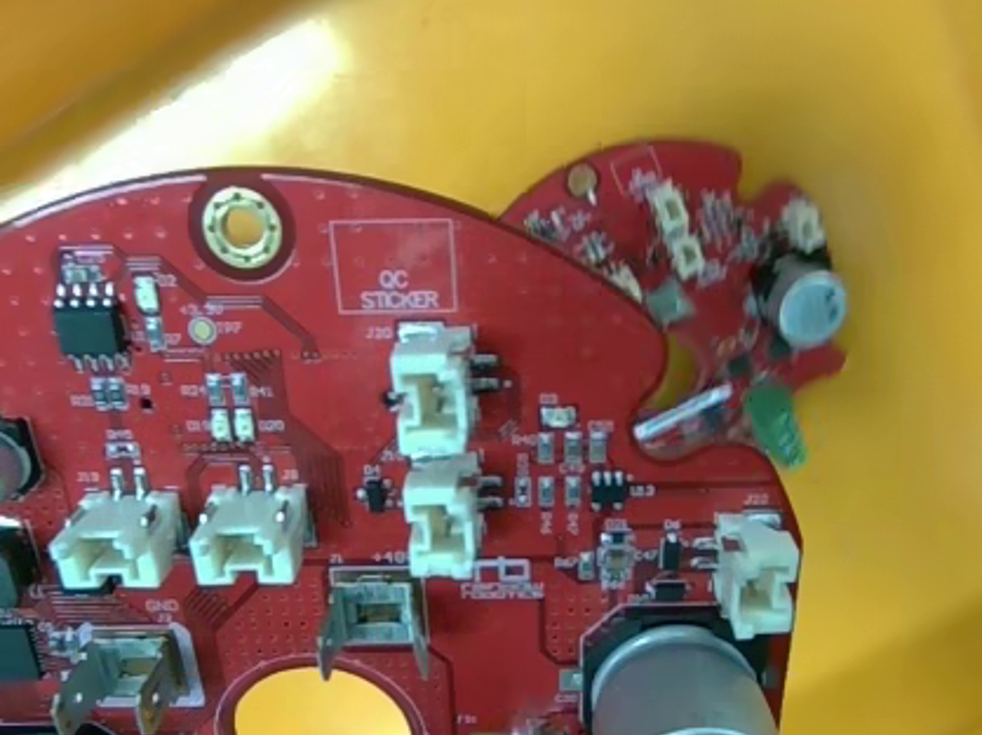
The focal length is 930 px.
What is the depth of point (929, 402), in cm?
23.7
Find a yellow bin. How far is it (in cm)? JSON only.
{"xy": [940, 22], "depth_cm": 19.9}
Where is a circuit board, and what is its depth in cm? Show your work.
Position in the image: (710, 273)
Endpoints: (617, 147), (796, 420)
Apparent size = √((796 - 617)² + (420 - 147)²) = 326 px
Real size ≈ 7.6 cm
Distance from the camera = focal length × real size / apparent size = 930 × 7.6 / 326 = 21.7 cm
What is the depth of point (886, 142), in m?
0.21
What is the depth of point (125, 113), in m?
0.19
